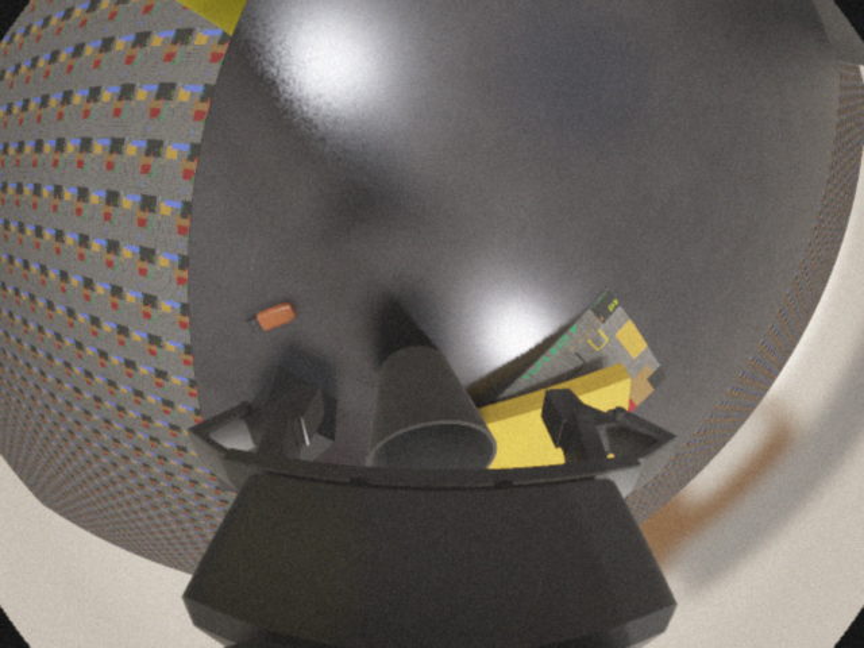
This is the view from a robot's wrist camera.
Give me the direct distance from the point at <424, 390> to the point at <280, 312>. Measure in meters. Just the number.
0.120
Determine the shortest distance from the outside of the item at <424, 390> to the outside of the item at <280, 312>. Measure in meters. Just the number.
0.082
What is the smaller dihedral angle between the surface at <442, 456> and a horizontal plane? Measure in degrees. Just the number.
81
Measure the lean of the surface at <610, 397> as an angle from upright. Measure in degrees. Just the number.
79
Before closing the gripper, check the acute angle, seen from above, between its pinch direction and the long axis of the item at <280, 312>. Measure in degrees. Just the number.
16
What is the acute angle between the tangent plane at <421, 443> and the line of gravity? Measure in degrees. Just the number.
8
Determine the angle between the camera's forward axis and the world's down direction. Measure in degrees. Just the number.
33
